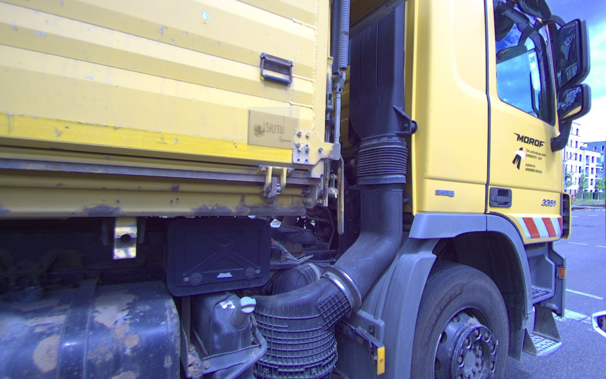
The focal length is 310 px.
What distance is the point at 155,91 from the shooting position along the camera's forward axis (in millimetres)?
1248

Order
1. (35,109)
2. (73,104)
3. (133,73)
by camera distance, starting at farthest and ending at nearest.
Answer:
(133,73)
(73,104)
(35,109)

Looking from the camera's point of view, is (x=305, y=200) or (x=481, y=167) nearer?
(x=481, y=167)

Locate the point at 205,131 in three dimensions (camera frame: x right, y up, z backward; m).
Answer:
(-0.33, 0.19, -1.04)

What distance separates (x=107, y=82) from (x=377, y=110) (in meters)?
1.33

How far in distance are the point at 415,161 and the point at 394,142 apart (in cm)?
15

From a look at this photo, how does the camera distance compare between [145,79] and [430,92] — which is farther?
[430,92]

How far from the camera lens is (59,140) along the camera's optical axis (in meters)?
1.04

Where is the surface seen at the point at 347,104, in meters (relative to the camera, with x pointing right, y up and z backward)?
(0.26, 0.52, -1.91)

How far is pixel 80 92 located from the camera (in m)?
1.10

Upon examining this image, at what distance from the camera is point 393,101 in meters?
1.66

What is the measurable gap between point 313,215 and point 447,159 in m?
1.30

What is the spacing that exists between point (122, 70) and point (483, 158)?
1.86m

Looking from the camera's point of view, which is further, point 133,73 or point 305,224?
point 305,224

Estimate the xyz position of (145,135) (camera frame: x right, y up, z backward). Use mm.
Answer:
(-636, 216, -1238)

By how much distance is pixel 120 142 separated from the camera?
118cm

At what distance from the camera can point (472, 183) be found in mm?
1736

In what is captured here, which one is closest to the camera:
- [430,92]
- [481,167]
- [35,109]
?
[35,109]

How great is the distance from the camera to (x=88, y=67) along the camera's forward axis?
111 centimetres

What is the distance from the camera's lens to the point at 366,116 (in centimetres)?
175

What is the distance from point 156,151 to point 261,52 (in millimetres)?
572

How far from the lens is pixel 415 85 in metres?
1.61

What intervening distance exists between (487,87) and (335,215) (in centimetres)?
119
